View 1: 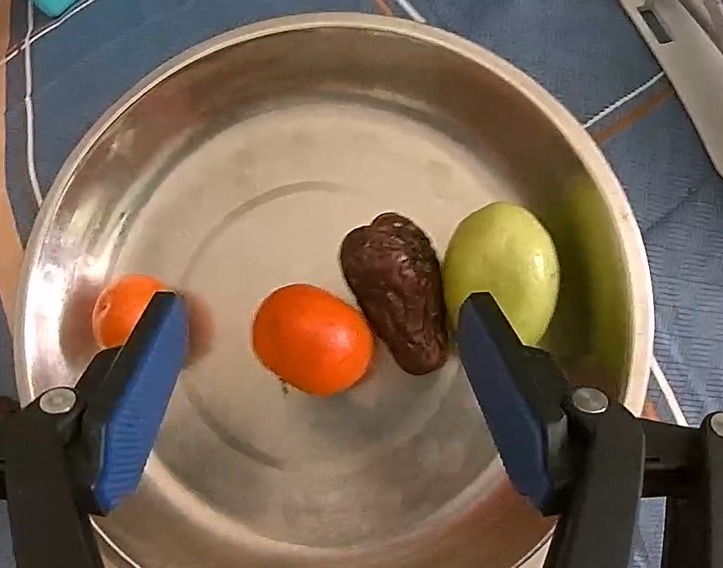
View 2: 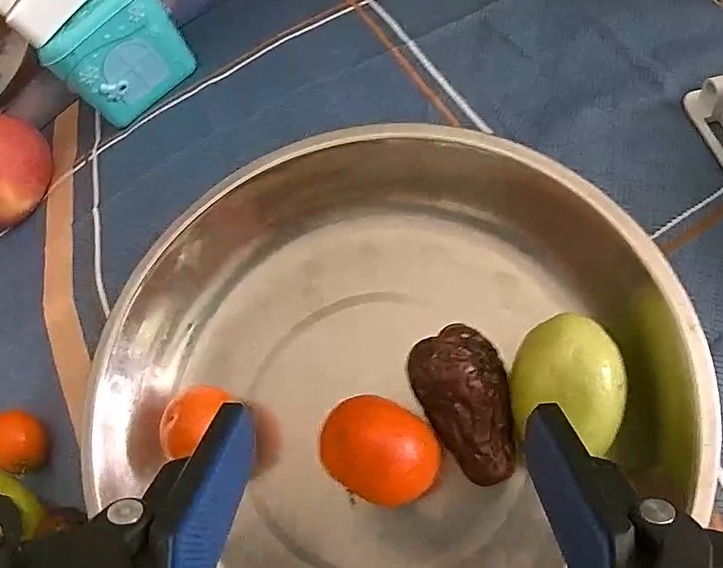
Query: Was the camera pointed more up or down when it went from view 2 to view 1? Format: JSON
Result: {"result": "down"}
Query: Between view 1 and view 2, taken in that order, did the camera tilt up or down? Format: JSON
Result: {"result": "up"}
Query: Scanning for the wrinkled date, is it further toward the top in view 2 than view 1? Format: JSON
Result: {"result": "no"}
